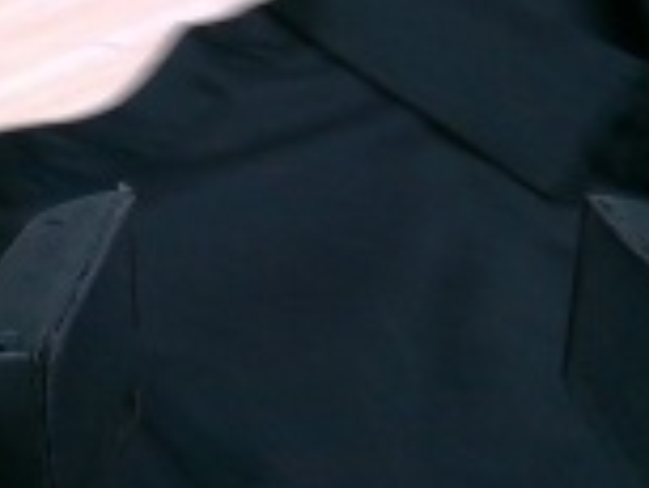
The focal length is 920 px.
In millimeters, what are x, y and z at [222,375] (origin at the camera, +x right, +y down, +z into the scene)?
(-25, 32, 224)

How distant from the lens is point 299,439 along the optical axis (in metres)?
0.216

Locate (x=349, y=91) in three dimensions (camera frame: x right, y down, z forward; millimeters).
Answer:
(7, -46, 277)

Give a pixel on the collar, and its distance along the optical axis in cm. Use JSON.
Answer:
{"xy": [485, 31], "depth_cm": 27.1}

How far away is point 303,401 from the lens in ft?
0.726

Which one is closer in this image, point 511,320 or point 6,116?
point 511,320

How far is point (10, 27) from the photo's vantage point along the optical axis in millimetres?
292

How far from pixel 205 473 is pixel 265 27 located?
14.7 cm

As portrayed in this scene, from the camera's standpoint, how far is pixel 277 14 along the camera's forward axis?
0.970 ft

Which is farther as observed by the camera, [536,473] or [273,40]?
[273,40]

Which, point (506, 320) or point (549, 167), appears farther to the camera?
point (549, 167)

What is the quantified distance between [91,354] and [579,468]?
158 mm

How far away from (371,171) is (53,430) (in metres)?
0.194

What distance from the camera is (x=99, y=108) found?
27.6cm

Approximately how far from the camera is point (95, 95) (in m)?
0.278

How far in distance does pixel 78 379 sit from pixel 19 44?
23.4cm

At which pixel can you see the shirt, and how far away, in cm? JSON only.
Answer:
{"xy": [485, 137], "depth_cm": 26.3}

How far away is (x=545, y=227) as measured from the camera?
0.252 metres

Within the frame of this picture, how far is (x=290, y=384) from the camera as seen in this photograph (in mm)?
223
